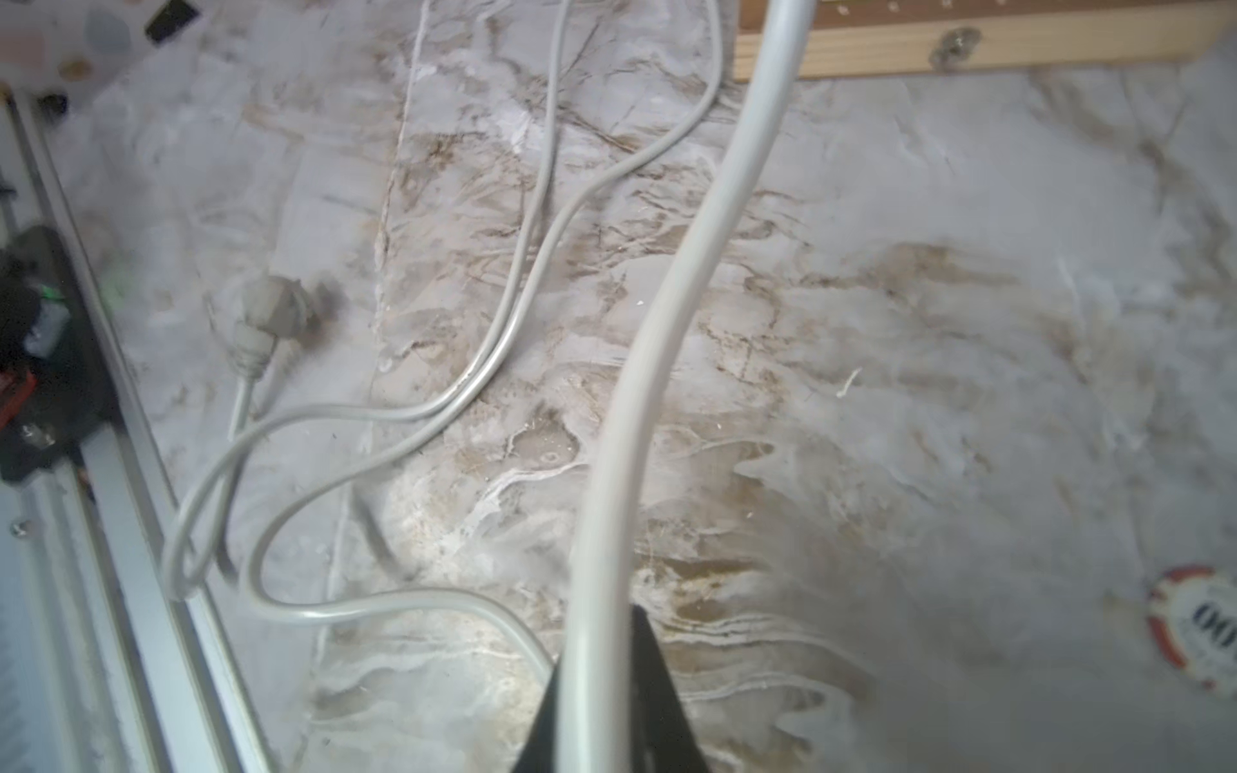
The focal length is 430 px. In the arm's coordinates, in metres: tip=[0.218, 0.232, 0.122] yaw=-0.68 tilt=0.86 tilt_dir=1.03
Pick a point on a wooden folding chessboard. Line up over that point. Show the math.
Wooden folding chessboard: at (870, 36)
Spot straight below the gripper: (649, 603)
Error right in the image ≈ 0.134 m
Error up in the image ≈ 0.270 m
Image right, in the arm's axes = (cos(yaw), sin(yaw)) = (cos(-0.68), sin(-0.68)) = (0.778, -0.629)
Image up, in the arm's axes = (-sin(yaw), cos(yaw)) = (0.629, 0.778)
Move = error right × image right + error up × image up = 0.134 × (0.778, -0.629) + 0.270 × (0.629, 0.778) = (0.274, 0.126) m
Target = tip + move = (0.218, 0.232) + (0.274, 0.126) = (0.492, 0.358) m
Distance to move = √(0.274² + 0.126²) = 0.302 m
Lined up already (within 0.02 m)? 0.302 ≥ 0.02, so no
